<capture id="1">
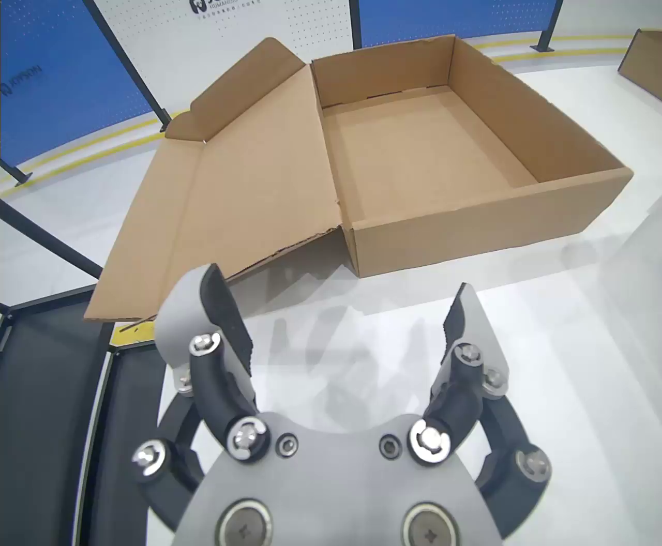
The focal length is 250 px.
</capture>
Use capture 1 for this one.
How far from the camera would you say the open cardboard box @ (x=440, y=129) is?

Around 12.5 inches.

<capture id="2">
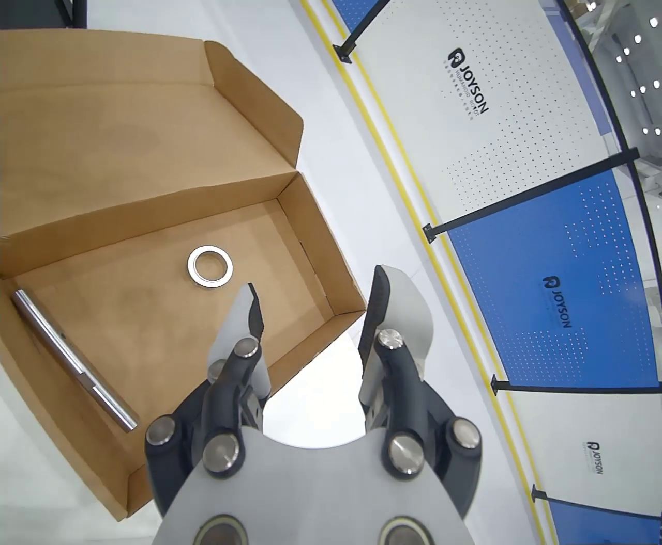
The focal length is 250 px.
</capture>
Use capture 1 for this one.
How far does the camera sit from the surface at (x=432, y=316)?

It's about 7.9 inches away.

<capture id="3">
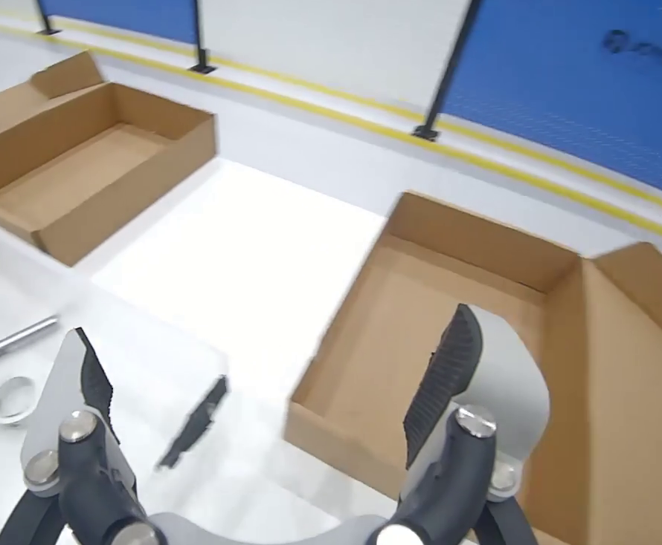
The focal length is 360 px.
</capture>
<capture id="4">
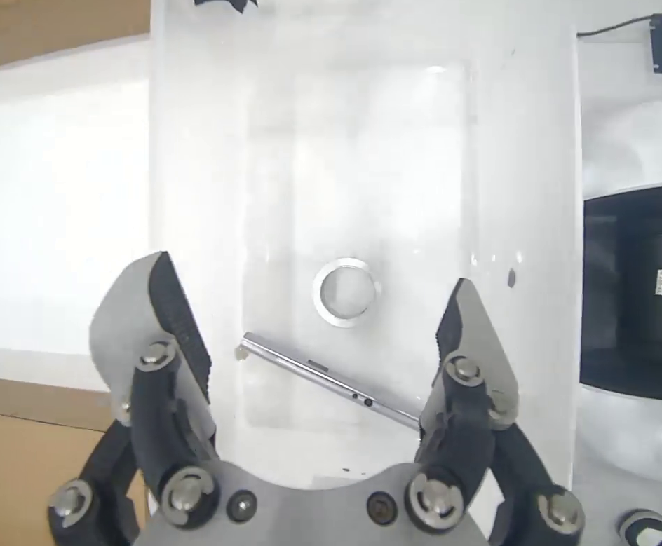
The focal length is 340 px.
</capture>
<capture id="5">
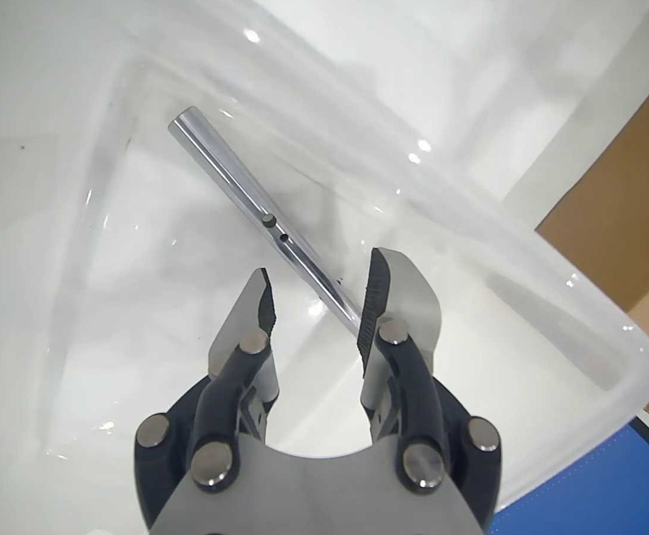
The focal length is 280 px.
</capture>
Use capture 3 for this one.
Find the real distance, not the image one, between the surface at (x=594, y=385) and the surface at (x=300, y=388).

Roughly 9.6 inches in a straight line.

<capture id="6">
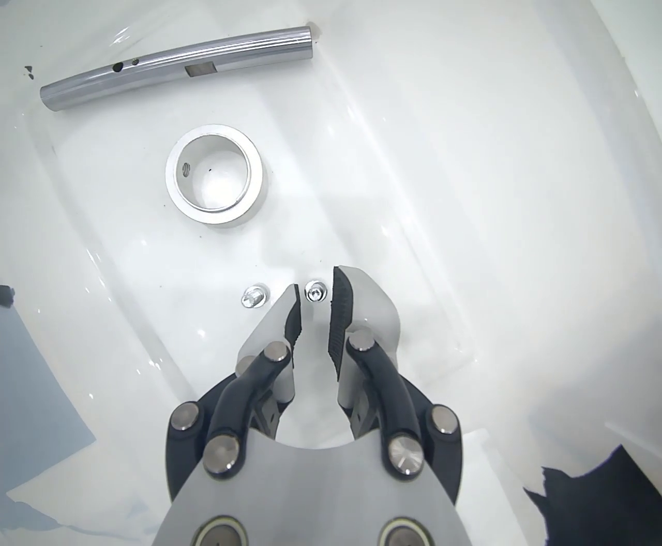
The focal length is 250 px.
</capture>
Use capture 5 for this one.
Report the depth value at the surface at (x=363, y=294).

That's 7.0 inches.

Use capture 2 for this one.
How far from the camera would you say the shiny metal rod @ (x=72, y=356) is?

8.2 inches or so.

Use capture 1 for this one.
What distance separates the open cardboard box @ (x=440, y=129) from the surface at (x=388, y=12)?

Estimated: 77.6 inches.

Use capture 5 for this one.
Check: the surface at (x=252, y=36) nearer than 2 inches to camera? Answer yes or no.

no

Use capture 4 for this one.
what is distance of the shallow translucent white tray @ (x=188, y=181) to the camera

9.8 inches from the camera.

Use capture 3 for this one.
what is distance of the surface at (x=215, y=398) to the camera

It's 8.6 inches away.

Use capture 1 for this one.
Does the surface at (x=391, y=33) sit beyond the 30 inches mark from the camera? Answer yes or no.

yes

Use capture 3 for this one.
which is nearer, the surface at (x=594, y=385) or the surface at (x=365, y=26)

Going with the surface at (x=594, y=385).

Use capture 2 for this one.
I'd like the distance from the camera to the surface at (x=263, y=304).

It's roughly 13.3 inches from the lens.

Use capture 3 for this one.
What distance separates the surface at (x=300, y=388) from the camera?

Maybe 11.1 inches.

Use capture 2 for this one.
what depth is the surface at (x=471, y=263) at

74.9 inches or so.

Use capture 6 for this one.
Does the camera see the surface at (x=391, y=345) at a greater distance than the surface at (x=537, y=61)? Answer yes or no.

no

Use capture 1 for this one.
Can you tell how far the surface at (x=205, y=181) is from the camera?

About 13.4 inches from the camera.

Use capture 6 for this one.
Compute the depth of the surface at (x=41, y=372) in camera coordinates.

Roughly 5.6 inches from the viewpoint.

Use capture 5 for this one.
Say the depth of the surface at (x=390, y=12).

4.4 inches.

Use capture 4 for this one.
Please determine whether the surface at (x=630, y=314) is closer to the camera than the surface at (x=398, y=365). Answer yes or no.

no

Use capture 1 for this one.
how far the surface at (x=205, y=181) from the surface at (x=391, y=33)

I get 83.2 inches.

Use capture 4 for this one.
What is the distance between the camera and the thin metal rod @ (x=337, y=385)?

The depth is 9.7 inches.

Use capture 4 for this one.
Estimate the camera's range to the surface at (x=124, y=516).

I'd estimate 2.9 inches.

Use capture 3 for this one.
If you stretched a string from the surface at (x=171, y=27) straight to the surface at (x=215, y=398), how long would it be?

About 114.9 inches, straight-line.

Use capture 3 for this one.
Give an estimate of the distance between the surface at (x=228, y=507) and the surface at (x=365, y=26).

~93.0 inches

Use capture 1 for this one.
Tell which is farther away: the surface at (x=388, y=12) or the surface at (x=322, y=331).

Farther: the surface at (x=388, y=12)

